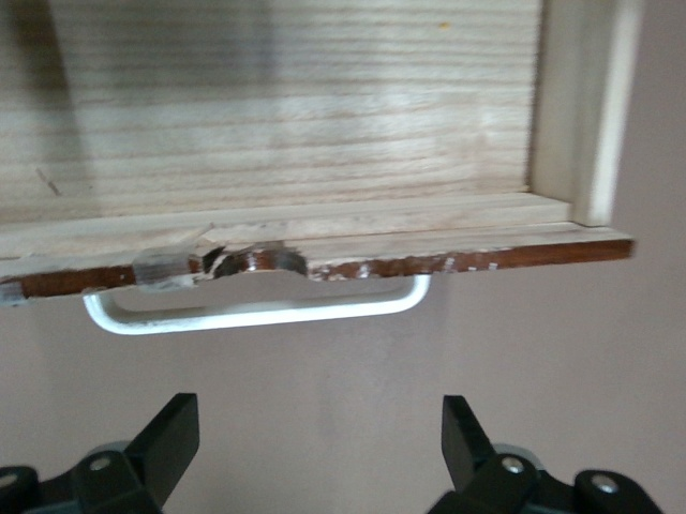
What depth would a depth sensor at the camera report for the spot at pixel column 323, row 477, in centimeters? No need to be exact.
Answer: 41
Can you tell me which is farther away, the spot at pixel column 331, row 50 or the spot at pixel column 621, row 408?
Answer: spot at pixel column 621, row 408
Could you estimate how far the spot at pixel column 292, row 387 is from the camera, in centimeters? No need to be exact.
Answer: 38
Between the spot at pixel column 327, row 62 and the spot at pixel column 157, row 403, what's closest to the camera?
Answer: spot at pixel column 327, row 62
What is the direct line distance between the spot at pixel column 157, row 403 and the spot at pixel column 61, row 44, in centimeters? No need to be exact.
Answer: 29
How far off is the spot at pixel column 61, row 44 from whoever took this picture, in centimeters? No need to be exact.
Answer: 19
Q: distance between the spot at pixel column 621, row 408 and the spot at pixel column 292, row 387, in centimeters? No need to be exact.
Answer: 35
